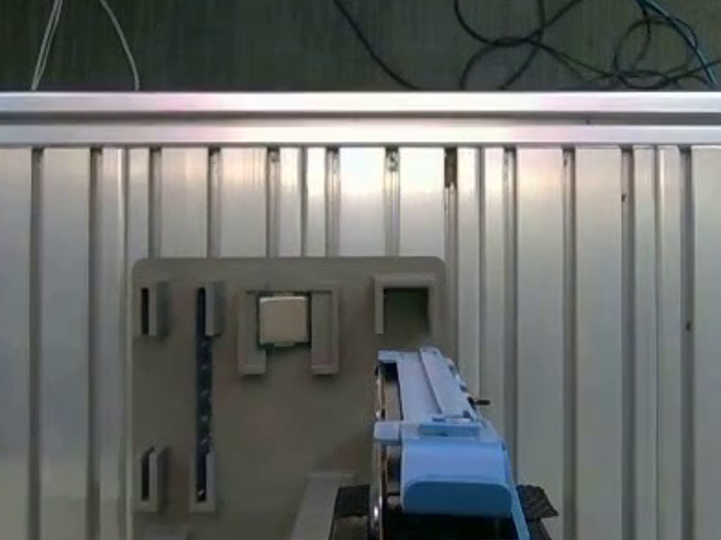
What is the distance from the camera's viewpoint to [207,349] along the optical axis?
0.48 metres

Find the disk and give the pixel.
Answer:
(425, 399)

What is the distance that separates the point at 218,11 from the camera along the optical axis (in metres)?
1.33

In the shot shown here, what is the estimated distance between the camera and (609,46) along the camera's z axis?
4.317 ft

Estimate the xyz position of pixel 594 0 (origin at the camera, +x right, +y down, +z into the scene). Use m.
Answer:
(0.433, -0.498, 1.313)

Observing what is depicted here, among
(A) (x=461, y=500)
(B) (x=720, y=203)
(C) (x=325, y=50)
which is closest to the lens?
(A) (x=461, y=500)

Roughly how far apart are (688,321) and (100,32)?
3.945 ft

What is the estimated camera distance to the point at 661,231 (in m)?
0.49

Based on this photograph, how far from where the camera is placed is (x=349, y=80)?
4.358 ft

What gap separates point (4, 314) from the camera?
1.650 feet

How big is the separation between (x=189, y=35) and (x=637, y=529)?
45.43 inches

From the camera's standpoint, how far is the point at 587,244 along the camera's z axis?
1.609 ft

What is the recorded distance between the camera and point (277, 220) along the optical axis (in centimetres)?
49.8

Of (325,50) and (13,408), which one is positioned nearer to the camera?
(13,408)

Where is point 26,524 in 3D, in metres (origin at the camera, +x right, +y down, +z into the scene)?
(-0.224, 0.171, 0.505)

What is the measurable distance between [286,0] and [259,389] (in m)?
1.02

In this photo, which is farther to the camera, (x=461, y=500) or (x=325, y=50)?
(x=325, y=50)

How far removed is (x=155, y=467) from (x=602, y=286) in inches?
12.36
